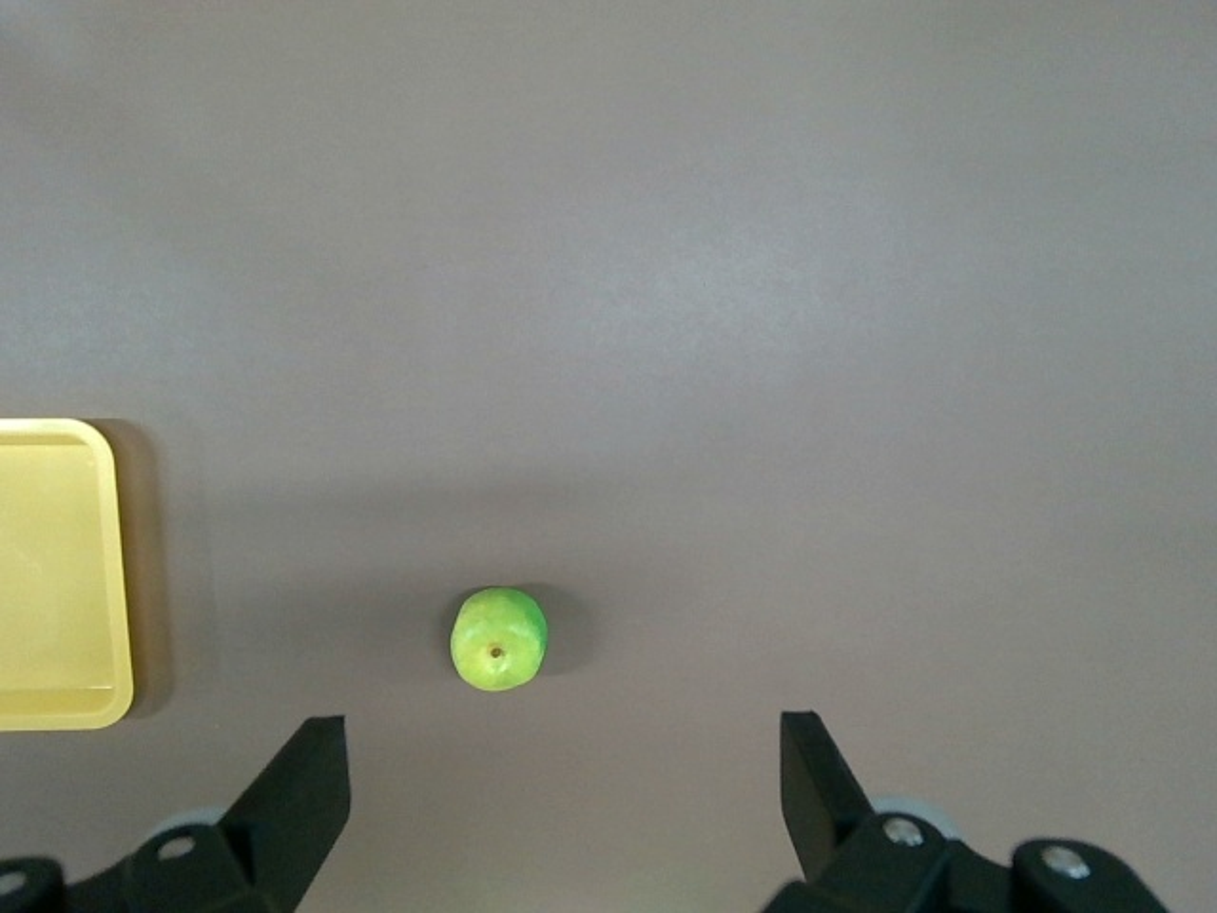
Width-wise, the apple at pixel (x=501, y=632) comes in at 3 inches.
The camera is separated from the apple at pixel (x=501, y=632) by 23 inches.
